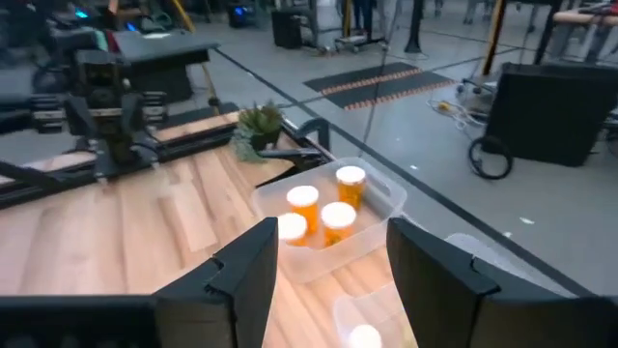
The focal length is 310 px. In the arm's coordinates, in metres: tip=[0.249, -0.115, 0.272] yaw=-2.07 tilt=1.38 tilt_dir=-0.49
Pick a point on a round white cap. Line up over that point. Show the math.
Round white cap: at (303, 194)
Where the gripper would land: below the picture
Error right in the picture ~ -0.030 m
Error up in the picture ~ 0.299 m
Picture right, in the arm's axes = (cos(yaw), sin(yaw)) = (cos(-2.07), sin(-2.07)) = (-0.479, -0.878)
Picture up, in the arm's axes = (-sin(yaw), cos(yaw)) = (0.878, -0.479)
Move = error right * picture right + error up * picture up = -0.030 * (-0.479, -0.878) + 0.299 * (0.878, -0.479) = (0.277, -0.117) m
New position = tip + move = (0.249, -0.115) + (0.277, -0.117) = (0.526, -0.232) m
Length of the move = sqrt(0.277**2 + (-0.117)**2) = 0.301 m
Lined up before the move (within 0.02 m)? 0.301 >= 0.02, so no
